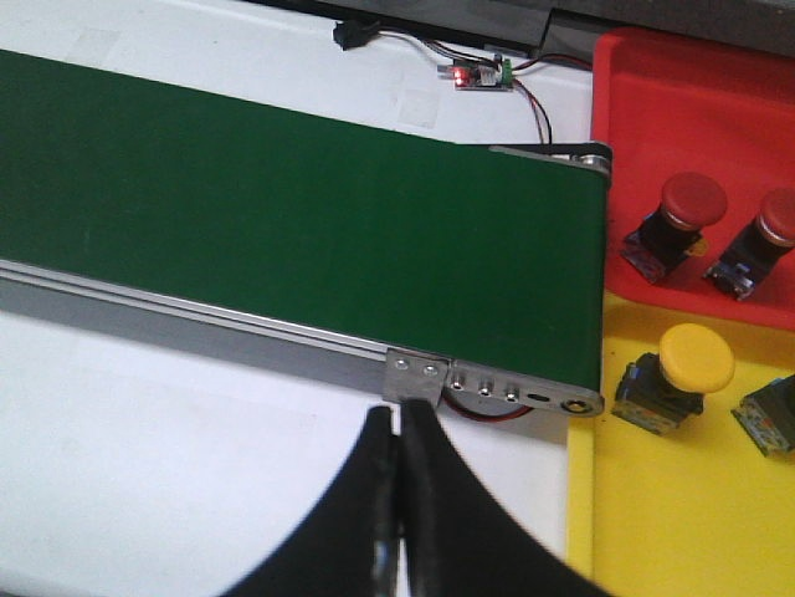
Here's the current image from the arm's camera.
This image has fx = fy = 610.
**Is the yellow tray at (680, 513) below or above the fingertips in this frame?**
below

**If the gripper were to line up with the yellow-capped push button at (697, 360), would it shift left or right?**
right

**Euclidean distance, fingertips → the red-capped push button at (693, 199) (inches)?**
about 12.4 inches

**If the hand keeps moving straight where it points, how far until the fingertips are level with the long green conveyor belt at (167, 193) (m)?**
about 0.253 metres

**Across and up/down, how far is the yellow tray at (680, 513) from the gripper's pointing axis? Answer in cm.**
right: 15.7 centimetres; down: 17.2 centimetres

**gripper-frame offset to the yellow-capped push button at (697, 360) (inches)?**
right: 5.9 inches; down: 3.0 inches; forward: 7.3 inches

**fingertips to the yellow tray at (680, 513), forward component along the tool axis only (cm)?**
about 18.4 centimetres

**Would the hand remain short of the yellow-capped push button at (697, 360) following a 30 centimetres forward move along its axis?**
no

